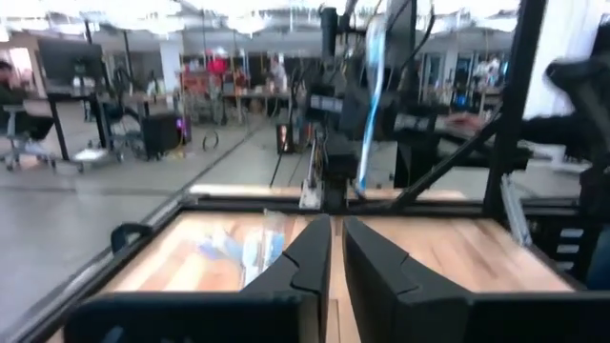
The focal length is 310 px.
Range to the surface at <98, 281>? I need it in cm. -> 45.3 cm
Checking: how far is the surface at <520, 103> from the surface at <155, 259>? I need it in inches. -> 29.1 in
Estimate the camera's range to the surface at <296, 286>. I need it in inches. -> 2.4 in
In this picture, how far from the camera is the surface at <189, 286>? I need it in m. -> 0.459 m
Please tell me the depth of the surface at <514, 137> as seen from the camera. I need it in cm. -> 62.8 cm
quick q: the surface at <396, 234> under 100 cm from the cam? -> yes
